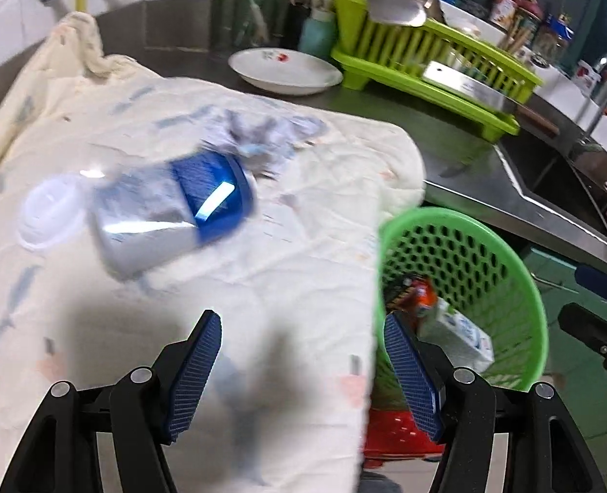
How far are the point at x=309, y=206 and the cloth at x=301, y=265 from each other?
Roughly 0.062 m
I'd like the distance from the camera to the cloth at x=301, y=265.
Roughly 0.231 m
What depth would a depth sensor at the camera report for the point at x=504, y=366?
Roughly 0.313 m
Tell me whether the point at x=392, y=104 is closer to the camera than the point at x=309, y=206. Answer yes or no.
No
